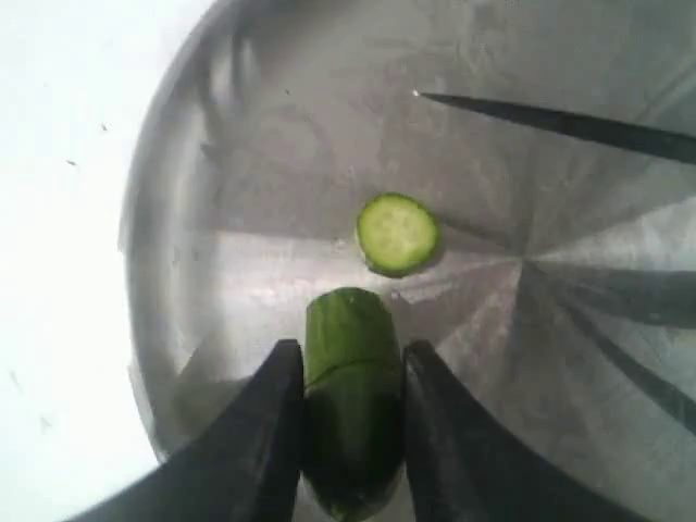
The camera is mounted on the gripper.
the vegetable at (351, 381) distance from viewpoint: 105 mm
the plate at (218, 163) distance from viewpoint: 181 mm
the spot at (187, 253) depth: 174 mm
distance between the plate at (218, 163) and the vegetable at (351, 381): 103 mm
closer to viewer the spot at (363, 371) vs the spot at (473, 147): The spot at (363, 371)
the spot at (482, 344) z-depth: 177 mm
